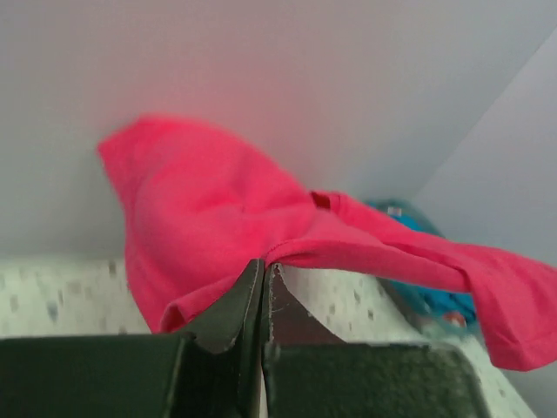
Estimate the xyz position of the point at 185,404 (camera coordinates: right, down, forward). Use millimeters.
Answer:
(-11, 22, 38)

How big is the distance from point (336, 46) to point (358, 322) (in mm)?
501

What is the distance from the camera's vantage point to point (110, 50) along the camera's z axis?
1.207ft

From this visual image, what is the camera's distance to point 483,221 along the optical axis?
0.813m

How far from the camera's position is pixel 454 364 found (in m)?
0.033

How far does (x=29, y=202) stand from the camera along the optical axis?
458 millimetres

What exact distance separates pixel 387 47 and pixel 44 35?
45.3 cm

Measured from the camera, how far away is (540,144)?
0.710 meters

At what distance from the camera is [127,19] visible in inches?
13.95

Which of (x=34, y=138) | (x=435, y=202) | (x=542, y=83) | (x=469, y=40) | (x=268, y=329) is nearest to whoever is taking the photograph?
(x=268, y=329)

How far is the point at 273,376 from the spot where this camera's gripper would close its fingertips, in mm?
116

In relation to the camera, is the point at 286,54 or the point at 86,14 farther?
the point at 286,54

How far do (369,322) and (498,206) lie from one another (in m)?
0.415

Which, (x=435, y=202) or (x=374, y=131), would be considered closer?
(x=374, y=131)

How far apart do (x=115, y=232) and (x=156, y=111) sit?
9.24 inches

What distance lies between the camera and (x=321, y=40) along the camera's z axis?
470 mm

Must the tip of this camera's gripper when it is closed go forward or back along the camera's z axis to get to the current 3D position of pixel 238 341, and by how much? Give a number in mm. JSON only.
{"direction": "back", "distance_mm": 79}

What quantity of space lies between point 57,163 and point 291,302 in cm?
46.0

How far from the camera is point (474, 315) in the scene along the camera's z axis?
722mm

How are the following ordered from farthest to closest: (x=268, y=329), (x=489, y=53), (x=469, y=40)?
(x=489, y=53) > (x=469, y=40) > (x=268, y=329)

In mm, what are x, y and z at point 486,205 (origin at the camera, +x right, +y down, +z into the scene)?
(485, -14, 804)

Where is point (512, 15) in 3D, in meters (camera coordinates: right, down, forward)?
(0.403, -0.347, 0.593)

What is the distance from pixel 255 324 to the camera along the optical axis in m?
0.085

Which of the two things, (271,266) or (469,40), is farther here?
(469,40)

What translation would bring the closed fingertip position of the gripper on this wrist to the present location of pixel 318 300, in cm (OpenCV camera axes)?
(7.6, 15.2, 52.6)

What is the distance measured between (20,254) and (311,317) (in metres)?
0.582

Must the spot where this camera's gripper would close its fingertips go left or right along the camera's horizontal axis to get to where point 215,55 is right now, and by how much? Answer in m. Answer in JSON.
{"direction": "left", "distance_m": 0.078}
